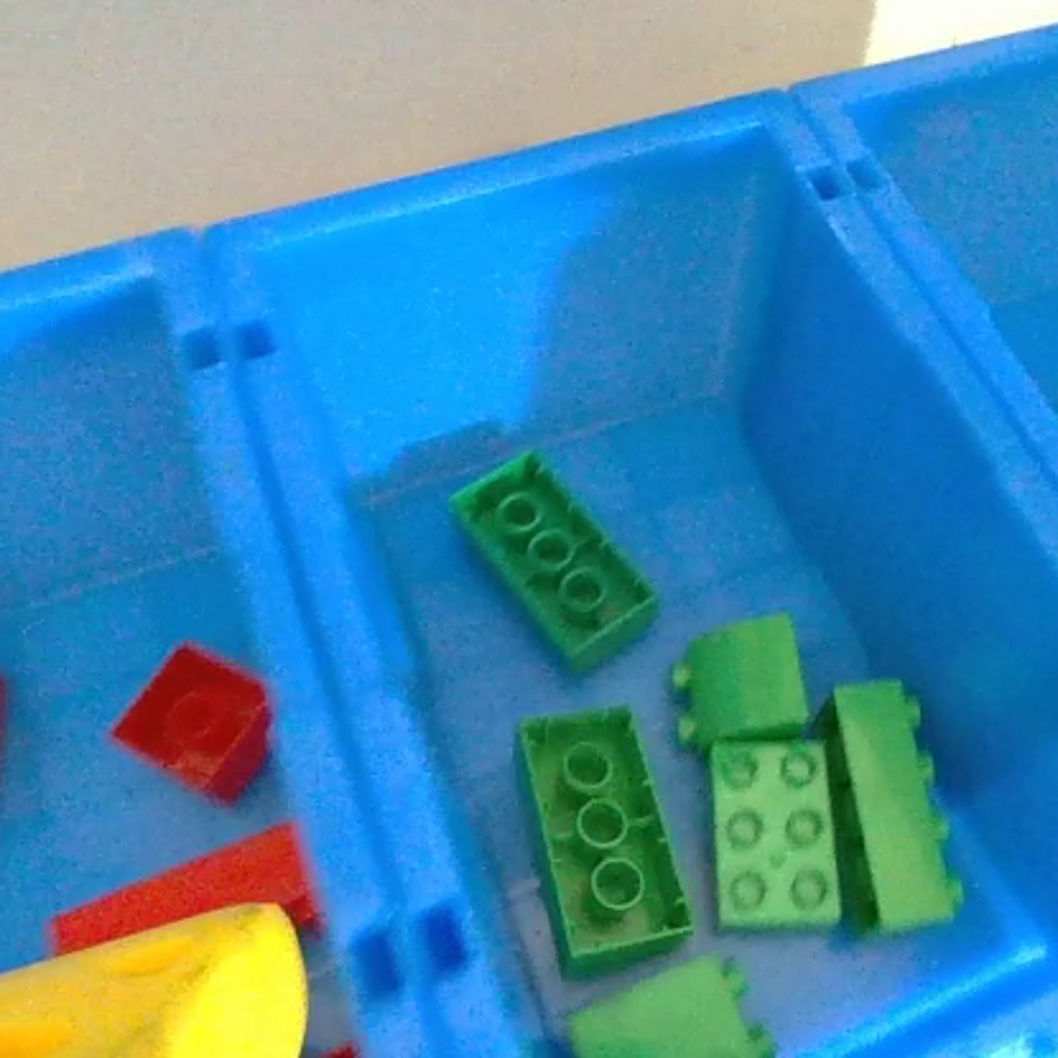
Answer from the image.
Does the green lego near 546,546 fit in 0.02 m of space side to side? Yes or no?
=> No
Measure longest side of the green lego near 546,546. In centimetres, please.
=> 6.6 cm
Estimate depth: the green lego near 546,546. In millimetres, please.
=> 299 mm
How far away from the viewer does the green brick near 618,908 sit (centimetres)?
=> 24.5 cm
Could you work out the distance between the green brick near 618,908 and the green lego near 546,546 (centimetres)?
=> 10.8 cm
